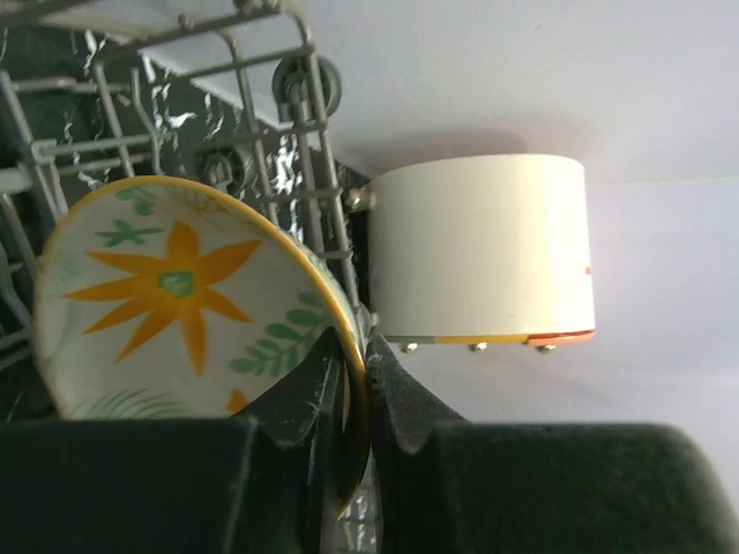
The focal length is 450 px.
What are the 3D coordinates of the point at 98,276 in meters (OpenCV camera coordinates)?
(-0.093, -0.001, 0.160)

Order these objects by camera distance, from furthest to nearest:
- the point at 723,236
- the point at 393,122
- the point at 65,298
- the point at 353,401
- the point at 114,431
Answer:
1. the point at 723,236
2. the point at 393,122
3. the point at 65,298
4. the point at 353,401
5. the point at 114,431

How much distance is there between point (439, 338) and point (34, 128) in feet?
1.095

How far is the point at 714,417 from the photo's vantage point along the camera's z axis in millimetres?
547

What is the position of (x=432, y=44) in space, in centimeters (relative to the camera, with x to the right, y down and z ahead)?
(4.0, -13.2, 25.1)

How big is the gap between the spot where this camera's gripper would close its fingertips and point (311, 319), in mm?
19

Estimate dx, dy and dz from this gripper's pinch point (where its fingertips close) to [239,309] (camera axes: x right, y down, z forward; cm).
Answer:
(-4.4, -0.8, 2.2)

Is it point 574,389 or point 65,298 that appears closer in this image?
point 65,298

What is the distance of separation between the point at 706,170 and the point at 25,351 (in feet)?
2.148

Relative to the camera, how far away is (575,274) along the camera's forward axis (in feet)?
1.367

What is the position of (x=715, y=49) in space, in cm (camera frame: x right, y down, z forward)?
(21.7, -14.2, 27.4)

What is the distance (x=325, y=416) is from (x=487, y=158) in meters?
0.377

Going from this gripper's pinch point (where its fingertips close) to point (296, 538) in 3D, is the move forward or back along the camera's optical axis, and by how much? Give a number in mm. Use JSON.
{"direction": "back", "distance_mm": 94}

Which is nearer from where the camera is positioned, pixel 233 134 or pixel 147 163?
pixel 147 163

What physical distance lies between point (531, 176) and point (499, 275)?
96 millimetres

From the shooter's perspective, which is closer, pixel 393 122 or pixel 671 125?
pixel 393 122

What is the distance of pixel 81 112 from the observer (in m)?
0.184

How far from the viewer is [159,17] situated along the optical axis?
0.199 m

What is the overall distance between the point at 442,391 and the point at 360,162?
1.117ft

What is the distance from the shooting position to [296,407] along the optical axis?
0.083 meters

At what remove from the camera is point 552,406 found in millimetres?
596

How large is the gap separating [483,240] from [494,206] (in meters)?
0.033

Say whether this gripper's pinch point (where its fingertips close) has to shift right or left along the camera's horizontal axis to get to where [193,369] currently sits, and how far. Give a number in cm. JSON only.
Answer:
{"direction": "left", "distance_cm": 6.3}

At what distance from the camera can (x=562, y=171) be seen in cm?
42.0

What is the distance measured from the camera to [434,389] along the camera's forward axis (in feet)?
2.089

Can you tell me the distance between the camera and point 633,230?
1.873ft

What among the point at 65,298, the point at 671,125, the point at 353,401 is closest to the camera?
the point at 353,401
